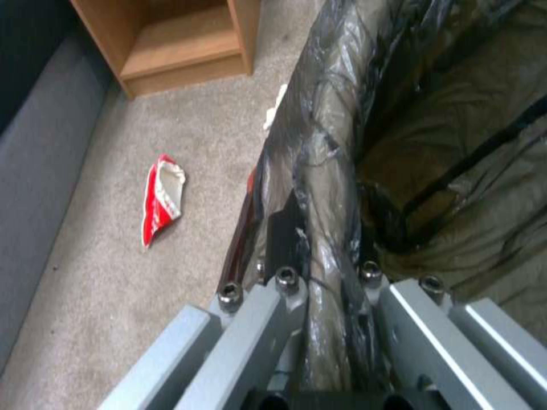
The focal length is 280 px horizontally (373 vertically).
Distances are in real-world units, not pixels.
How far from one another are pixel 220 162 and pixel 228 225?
146 mm

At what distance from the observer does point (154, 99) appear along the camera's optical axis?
2.788ft

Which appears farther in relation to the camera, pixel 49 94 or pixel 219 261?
pixel 49 94

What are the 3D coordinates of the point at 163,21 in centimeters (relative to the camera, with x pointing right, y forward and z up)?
(-35.5, 90.6, 46.0)

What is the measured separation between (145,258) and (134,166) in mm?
233

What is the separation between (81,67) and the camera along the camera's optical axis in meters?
0.795

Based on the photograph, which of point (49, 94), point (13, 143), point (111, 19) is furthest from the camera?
point (111, 19)

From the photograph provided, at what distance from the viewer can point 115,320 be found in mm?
560

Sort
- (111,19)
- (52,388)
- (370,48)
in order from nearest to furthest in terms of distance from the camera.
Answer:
1. (370,48)
2. (52,388)
3. (111,19)

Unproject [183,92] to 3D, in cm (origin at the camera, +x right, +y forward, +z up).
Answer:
(-26.5, 83.6, 26.3)

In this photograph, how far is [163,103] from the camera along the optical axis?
2.728 ft

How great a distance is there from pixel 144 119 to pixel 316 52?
79.4cm

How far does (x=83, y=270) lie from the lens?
0.632 metres

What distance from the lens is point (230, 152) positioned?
688 millimetres

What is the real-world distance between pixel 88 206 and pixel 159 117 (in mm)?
259

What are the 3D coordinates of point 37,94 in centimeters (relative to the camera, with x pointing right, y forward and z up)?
(-54.8, 65.0, 20.4)

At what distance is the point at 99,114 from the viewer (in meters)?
0.869

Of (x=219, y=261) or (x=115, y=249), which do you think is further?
(x=115, y=249)

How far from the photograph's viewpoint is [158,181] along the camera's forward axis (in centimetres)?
59.7

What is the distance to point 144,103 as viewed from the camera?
856 mm

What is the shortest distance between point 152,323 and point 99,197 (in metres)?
0.340

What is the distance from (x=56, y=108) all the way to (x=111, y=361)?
19.86 inches
